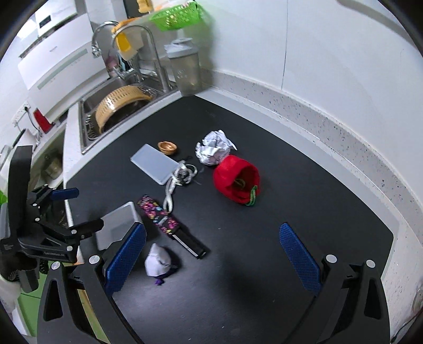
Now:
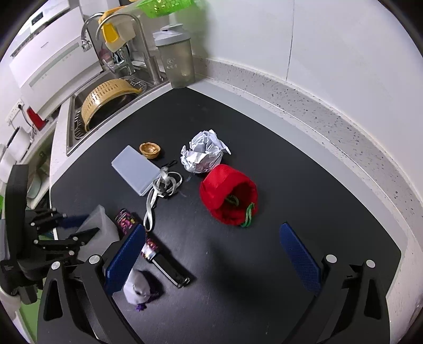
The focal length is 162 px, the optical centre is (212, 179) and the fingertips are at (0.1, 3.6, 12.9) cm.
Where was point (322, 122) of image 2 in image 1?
[313, 123]
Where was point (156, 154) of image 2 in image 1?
[173, 151]
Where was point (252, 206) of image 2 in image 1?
[256, 188]
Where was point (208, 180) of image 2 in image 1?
[220, 166]
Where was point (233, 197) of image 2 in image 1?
[240, 180]
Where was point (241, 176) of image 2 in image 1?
[247, 162]
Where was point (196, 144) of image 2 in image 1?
[209, 141]
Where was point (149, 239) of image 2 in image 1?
[170, 218]
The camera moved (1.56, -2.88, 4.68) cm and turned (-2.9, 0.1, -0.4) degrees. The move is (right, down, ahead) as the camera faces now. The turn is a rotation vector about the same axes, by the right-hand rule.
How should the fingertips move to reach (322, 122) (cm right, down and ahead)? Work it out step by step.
In image 1: (313, 123)
Lens distortion: too large to triangulate
Estimated depth ~ 22.8 cm
Right of the camera ~ 19.7 cm
Down from the camera ~ -10.2 cm
Offset = (right, down, depth) - fingertips = (19.7, -10.2, 22.8) - (0.1, 3.6, 12.9) = (19.6, -13.8, 9.9) cm
Between the fingers? no
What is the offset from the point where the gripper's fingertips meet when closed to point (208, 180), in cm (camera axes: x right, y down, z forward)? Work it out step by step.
In image 1: (220, 166)
Lens distortion: small
Without the rotation = (220, 166) rotated by (2.9, -0.1, 0.4) degrees = (220, 158)
Disparity in y = 158 - 180 = -22 px
Pixels from centre = 158 - 179 = -21 px
Depth = (focal length * move down - pixels from centre * move ahead) / disparity = (162 * (-2.88) - (-21) * 4.68) / (-22) = (-466.56 - (-98.28)) / (-22) = -368.28 / (-22) = 16.7 cm
Right of the camera = (x - centre x) * depth / focal length = (208 - 212) * 16.7 / 162 = -0.4 cm
Down from the camera = (y - centre y) * depth / focal length = (180 - 179) * 16.7 / 162 = 0.1 cm
Offset = (right, down, depth) - fingertips = (-0.4, 0.1, 16.7) - (0.1, 3.6, 12.9) = (-0.5, -3.5, 3.8) cm
Between the fingers? no
